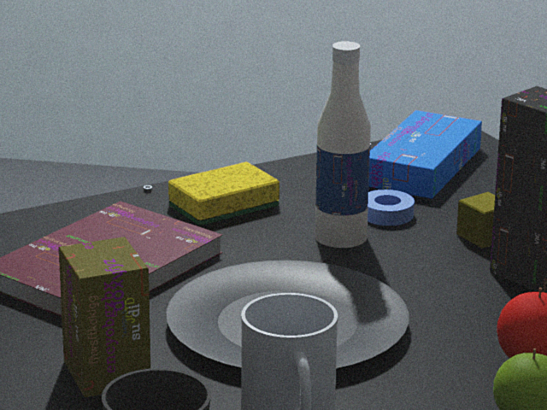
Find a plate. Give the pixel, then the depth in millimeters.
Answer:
(232,287), 1771 millimeters

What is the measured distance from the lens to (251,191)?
1.962 meters

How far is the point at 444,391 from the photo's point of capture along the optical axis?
62.65 inches

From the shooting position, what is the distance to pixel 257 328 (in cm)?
155.1

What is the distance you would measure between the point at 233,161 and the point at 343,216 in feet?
8.439

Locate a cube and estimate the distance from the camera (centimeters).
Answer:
[476, 219], 188.3 centimeters

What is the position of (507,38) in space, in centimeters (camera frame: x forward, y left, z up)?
(417.4, -58.8, 41.8)

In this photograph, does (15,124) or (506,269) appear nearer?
(506,269)

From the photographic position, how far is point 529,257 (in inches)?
70.19

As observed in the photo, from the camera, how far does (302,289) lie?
1778 mm

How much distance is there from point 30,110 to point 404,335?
9.563 ft

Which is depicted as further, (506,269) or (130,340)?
(506,269)

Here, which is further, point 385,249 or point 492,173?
point 492,173

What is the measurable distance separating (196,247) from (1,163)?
2.760 m

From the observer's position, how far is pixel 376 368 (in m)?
1.631

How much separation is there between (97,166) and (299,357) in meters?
3.081

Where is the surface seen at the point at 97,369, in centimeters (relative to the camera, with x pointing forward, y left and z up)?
(156.7, 16.6, -15.5)

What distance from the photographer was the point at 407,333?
1.699m

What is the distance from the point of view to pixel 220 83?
4351 millimetres
